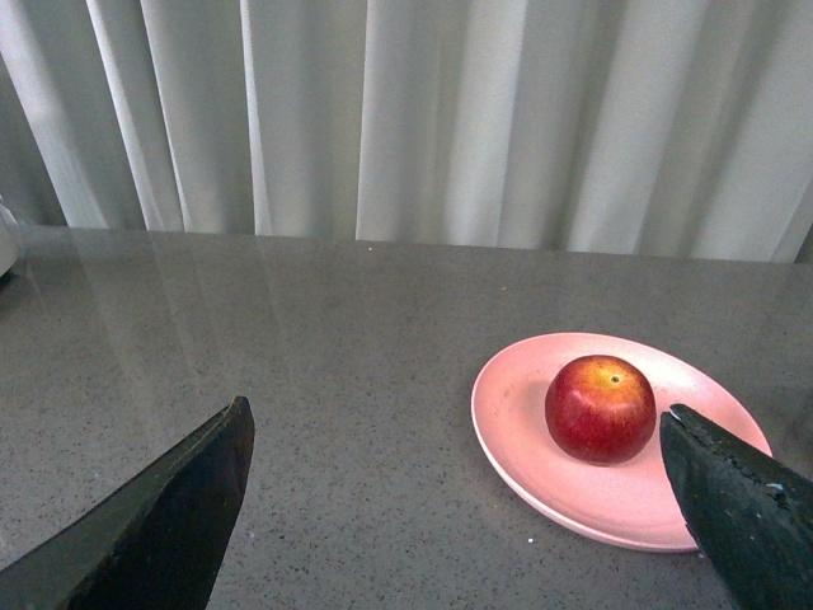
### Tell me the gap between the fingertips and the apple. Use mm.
291 millimeters

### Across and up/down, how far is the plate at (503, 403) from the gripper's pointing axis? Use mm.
76 millimeters to the right, then 217 millimeters down

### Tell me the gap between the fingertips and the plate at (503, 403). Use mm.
348 millimeters

